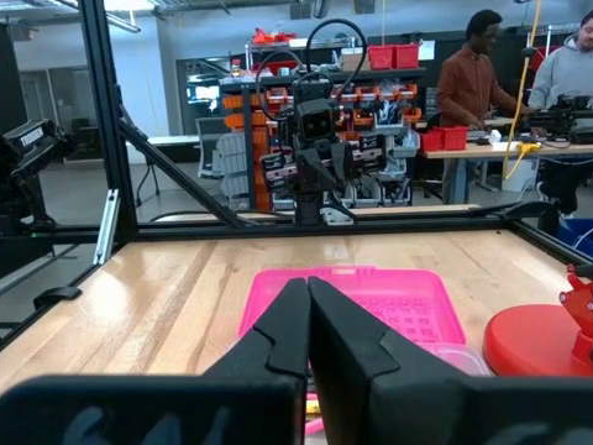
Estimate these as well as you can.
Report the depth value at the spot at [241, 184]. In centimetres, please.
259.7 centimetres

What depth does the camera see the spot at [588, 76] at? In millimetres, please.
2538 millimetres

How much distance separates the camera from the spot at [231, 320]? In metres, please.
0.479 metres

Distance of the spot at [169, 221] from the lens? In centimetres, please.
81.1 centimetres

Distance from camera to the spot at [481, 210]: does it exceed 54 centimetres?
Yes

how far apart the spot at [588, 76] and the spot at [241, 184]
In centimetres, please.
221.7 centimetres

